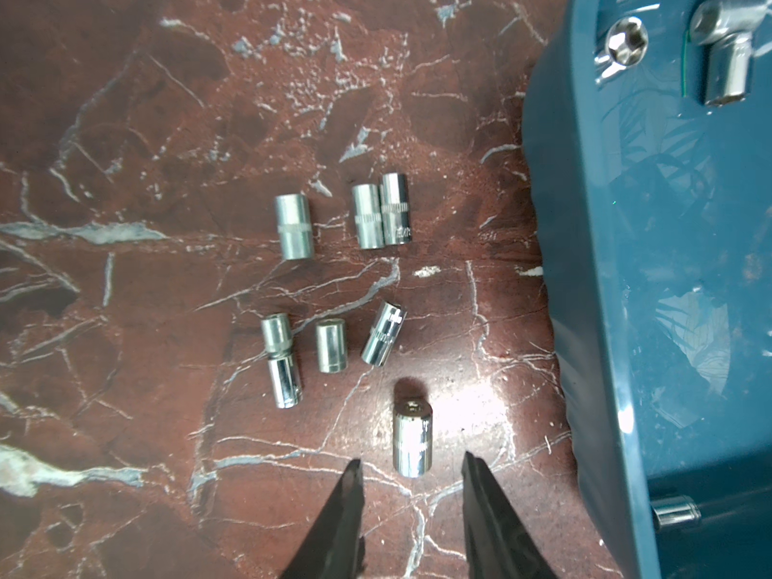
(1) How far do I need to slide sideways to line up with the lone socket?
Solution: left by 2 mm
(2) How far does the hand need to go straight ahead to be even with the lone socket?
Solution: 33 mm
